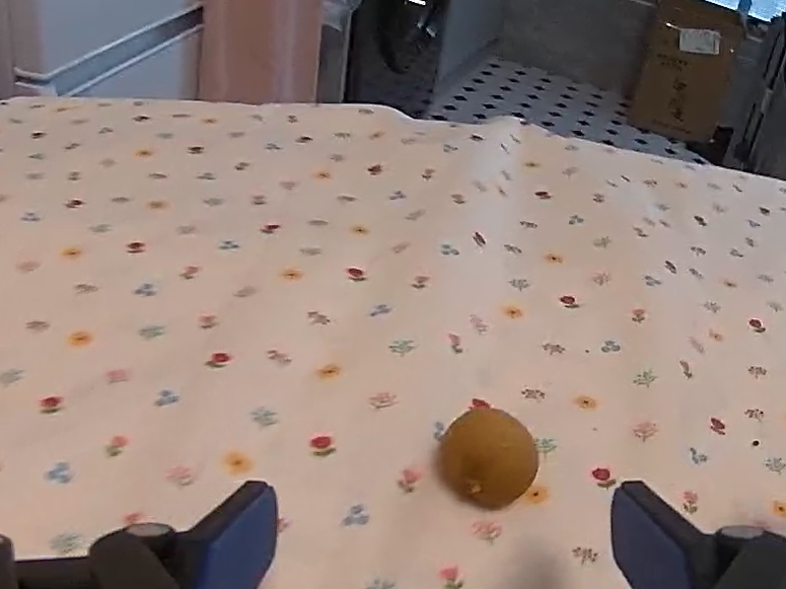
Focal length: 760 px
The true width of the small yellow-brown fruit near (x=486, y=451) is 3 centimetres.
